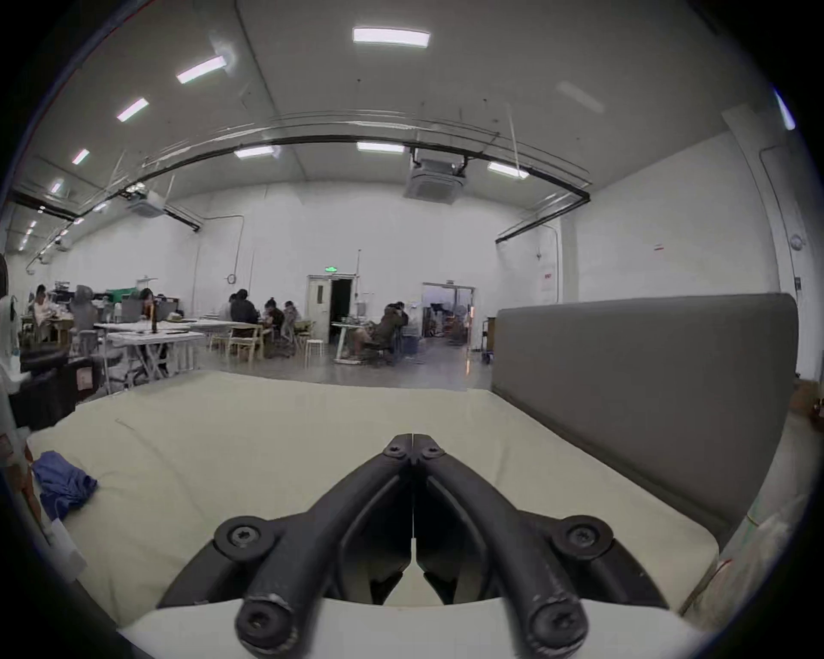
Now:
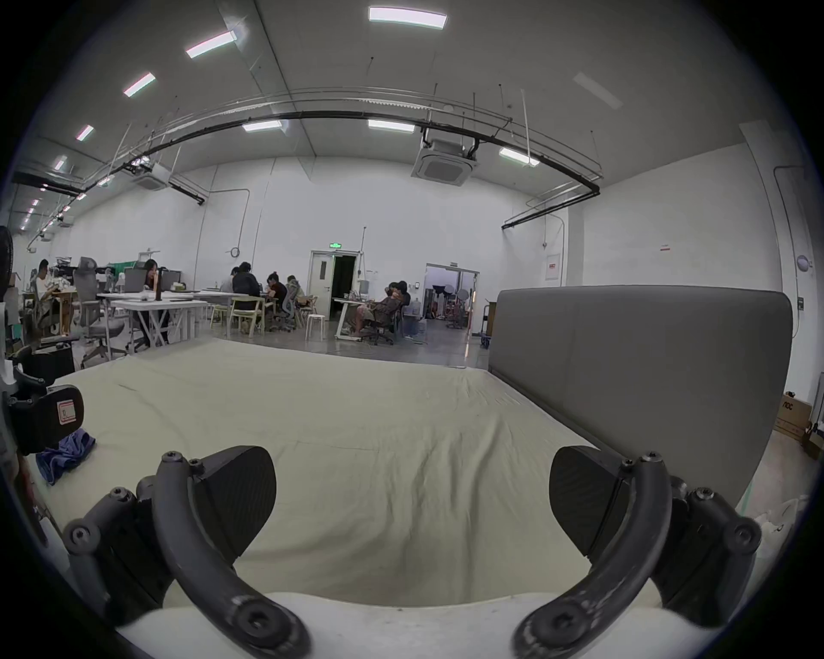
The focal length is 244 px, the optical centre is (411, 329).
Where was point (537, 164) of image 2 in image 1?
[526, 176]
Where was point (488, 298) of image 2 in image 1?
[487, 314]
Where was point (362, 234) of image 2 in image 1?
[357, 256]
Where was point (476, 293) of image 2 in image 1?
[474, 309]
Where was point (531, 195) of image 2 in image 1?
[523, 208]
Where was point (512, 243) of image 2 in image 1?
[506, 256]
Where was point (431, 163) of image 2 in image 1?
[422, 183]
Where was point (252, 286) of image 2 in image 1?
[250, 312]
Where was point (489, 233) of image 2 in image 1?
[483, 248]
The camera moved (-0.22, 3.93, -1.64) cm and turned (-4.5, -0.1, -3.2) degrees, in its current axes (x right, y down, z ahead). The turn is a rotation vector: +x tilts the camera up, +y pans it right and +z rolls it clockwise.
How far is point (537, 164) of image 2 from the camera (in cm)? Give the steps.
Same point in image 1: (526, 176)
Lens distortion: too large to triangulate
Estimated depth ≈ 527.5 cm
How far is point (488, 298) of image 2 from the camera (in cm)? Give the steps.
Same point in image 1: (487, 314)
Lens distortion: small
With the camera's turn undone = (487, 314) rotated by (4.5, 0.1, 3.2) degrees = (489, 299)
Disparity in x = 489 − 488 = 1 px, too small to triangulate
Estimated depth ≈ 767.1 cm
